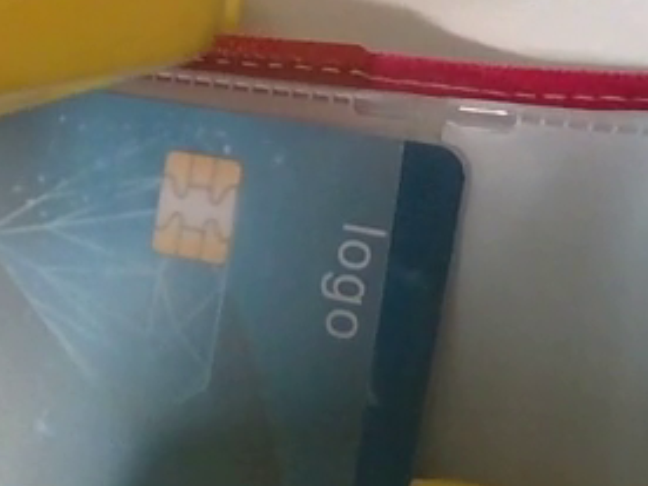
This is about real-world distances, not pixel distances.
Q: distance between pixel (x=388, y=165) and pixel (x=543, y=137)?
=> 1.9 centimeters.
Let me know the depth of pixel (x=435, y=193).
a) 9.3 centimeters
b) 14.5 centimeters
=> a
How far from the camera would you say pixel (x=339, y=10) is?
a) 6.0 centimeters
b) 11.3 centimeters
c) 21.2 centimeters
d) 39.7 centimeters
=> b
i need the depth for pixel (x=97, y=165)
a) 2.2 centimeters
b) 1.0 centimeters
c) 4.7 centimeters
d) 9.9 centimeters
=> d
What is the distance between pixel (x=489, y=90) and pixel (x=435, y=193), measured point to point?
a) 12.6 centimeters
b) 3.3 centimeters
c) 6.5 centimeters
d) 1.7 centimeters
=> d
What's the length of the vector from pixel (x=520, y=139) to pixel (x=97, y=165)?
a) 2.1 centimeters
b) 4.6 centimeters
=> b
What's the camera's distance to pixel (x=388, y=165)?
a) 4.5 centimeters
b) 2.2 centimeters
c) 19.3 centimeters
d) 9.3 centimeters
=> d
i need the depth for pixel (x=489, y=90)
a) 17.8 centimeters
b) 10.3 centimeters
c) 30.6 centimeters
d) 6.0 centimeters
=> b
